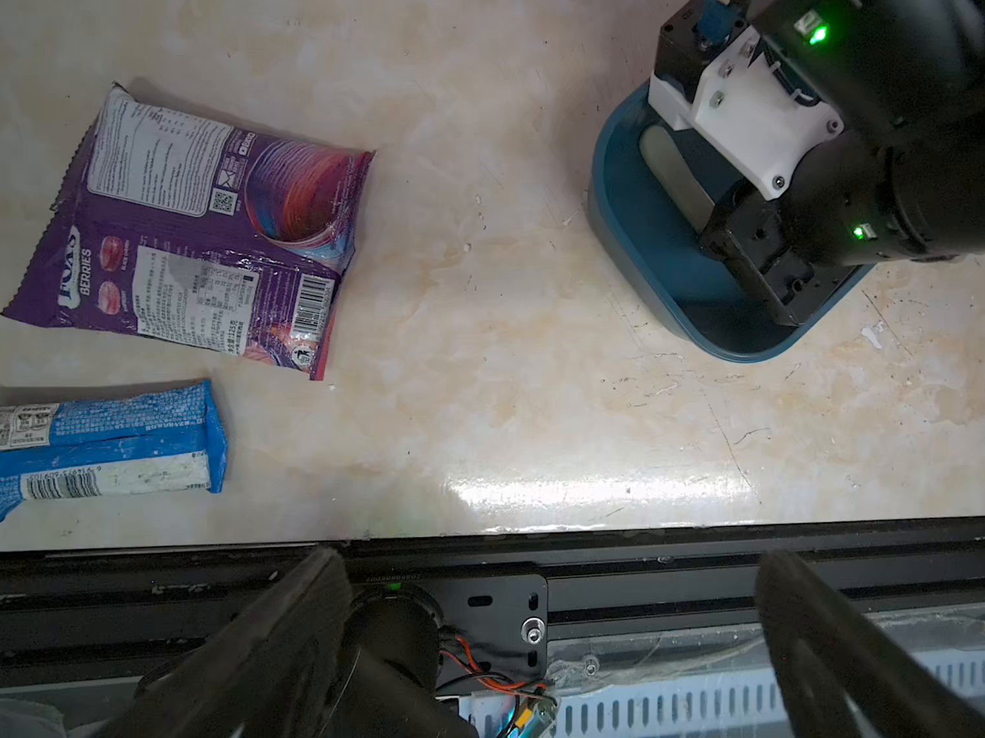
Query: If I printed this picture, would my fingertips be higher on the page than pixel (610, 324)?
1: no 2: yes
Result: 1
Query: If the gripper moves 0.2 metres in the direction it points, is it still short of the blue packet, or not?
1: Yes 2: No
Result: 2
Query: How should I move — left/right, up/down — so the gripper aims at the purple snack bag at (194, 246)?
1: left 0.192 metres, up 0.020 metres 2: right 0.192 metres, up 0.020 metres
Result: 1
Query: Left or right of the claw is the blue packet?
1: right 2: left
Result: 2
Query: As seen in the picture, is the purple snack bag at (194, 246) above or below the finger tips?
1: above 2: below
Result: 1
